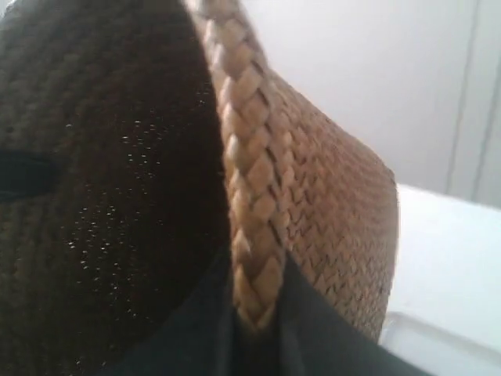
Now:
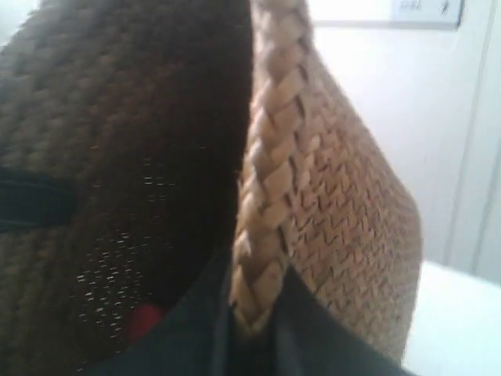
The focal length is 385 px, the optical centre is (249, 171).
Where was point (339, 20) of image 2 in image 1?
out of view
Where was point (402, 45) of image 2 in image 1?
out of view
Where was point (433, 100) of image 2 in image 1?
[403, 52]
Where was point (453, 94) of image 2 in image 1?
[422, 45]
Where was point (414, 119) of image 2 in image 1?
[385, 72]
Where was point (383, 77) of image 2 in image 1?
[354, 31]
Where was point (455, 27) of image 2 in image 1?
out of view
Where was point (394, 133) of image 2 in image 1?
[367, 87]
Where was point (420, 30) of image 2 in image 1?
out of view
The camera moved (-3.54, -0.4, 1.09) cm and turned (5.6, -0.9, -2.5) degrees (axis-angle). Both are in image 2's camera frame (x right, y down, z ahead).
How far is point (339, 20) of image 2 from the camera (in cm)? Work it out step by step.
In image 1: out of view, so can't triangulate
Depth ~ 75.9 cm
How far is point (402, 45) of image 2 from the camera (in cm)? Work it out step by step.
In image 1: out of view, so can't triangulate
Depth ~ 69.3 cm
